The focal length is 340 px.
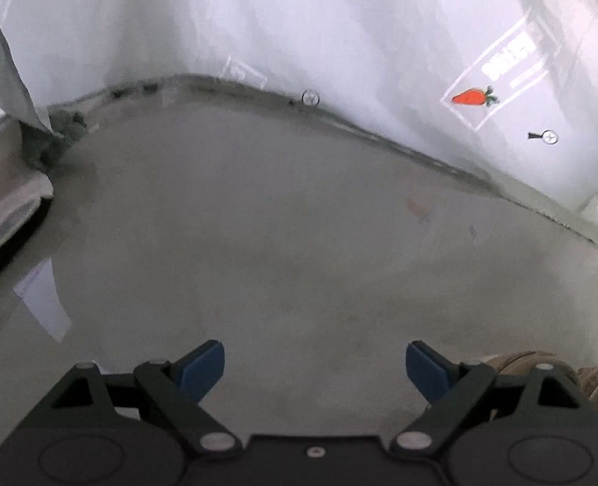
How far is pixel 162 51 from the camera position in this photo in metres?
0.467

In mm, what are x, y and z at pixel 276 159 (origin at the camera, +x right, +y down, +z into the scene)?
(-28, -103, 403)

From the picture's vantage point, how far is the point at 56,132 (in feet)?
0.996

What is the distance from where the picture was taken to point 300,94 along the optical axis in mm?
500

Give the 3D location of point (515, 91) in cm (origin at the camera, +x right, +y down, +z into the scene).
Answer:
(31.8, -23.4, 38.2)

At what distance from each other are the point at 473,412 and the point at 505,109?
1.654ft

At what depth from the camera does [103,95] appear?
43.0 centimetres

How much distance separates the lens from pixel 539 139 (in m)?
0.415

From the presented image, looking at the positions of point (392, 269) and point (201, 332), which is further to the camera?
point (392, 269)

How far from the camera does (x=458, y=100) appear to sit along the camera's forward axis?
43.0 cm

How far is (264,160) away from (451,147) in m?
0.304

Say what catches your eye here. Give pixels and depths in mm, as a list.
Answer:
- white sheeting [266,18]: 418 mm

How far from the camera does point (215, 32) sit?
0.449 meters

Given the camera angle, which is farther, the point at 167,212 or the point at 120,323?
the point at 167,212

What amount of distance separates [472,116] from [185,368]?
0.515 meters

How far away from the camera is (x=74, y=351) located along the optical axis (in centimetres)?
18.9

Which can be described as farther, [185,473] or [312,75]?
[312,75]

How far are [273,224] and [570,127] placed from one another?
492 millimetres
